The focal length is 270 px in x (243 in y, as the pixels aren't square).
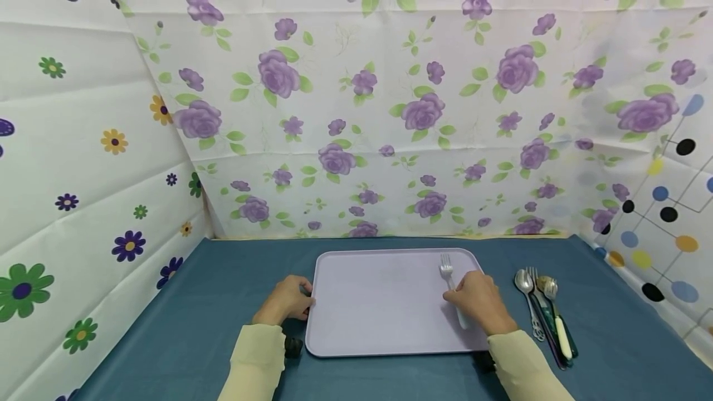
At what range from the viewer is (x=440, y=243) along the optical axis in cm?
74.0

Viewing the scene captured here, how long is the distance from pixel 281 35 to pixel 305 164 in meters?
0.270

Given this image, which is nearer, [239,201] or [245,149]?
[245,149]

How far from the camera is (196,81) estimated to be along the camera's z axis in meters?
0.491

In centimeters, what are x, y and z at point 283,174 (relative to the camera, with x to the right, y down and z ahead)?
(-17.3, -6.8, 62.8)

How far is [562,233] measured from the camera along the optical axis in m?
0.739

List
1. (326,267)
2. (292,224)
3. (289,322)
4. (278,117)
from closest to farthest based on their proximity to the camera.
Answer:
(289,322)
(278,117)
(326,267)
(292,224)

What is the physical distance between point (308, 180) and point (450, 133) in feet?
1.100

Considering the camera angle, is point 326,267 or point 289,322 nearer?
point 289,322

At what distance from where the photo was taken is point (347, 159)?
0.612 m

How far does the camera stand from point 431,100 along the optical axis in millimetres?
546

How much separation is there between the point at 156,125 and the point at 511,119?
2.259 ft

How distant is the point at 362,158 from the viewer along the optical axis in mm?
609

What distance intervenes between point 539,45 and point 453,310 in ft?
1.856

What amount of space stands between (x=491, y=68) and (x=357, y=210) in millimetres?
437

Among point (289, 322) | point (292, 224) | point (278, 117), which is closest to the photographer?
point (289, 322)

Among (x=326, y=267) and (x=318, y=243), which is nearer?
(x=326, y=267)

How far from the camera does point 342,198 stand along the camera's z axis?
2.221 feet

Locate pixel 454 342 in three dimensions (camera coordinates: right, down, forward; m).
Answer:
(0.167, 0.274, 0.478)

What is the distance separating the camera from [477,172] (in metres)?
0.643

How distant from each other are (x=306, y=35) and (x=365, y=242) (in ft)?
1.728

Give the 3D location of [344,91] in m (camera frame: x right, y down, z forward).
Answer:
(-0.027, -0.235, 0.526)

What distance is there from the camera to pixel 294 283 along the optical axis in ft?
1.631
